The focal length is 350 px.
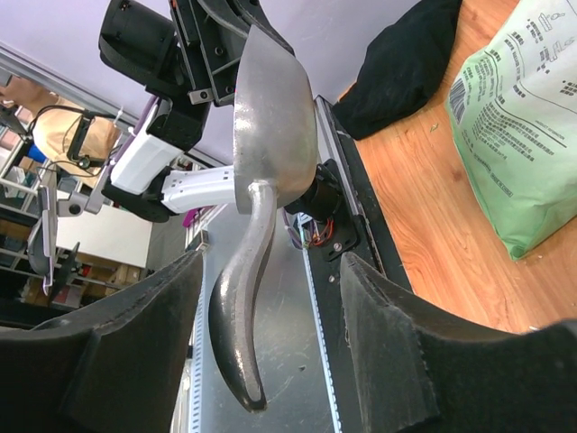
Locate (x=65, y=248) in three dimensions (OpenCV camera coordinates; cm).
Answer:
(-235.0, 36.6, 370.6)

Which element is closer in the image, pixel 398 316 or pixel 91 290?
pixel 398 316

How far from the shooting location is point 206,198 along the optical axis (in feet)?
1.814

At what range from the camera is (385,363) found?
8.1 cm

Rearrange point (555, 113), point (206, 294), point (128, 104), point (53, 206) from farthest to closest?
1. point (206, 294)
2. point (128, 104)
3. point (53, 206)
4. point (555, 113)

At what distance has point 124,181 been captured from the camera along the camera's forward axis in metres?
0.529

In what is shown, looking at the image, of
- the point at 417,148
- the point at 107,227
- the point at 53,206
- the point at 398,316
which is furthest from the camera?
the point at 107,227

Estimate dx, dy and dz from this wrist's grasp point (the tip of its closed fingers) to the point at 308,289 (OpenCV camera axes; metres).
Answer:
(0.045, 0.105, 0.436)

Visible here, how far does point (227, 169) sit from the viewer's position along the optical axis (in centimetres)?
56.5

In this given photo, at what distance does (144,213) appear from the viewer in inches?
23.02

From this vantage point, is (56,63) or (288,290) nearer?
(288,290)

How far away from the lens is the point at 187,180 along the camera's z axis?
565 mm

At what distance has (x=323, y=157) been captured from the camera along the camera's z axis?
69.9 centimetres

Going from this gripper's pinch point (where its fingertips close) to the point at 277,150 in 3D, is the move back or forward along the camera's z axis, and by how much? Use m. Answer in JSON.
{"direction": "forward", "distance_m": 0.019}

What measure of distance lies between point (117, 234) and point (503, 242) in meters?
4.302

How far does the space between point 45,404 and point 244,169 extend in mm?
124

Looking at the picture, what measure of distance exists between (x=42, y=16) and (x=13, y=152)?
4019mm

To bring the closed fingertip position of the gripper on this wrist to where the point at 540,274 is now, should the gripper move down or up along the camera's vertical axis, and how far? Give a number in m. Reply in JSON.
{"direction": "down", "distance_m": 0.040}

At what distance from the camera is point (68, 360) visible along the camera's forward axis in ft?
0.184

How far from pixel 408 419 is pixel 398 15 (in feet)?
2.536

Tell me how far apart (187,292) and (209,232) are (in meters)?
0.873

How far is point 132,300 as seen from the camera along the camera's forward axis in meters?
0.091

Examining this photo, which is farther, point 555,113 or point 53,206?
point 53,206

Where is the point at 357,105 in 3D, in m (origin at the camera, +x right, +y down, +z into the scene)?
(0.124, -0.188, 0.604)

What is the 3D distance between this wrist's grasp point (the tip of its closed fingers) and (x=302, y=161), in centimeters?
5.3

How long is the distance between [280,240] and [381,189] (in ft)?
0.782

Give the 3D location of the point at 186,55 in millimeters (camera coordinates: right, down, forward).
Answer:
(-80, -127, 279)
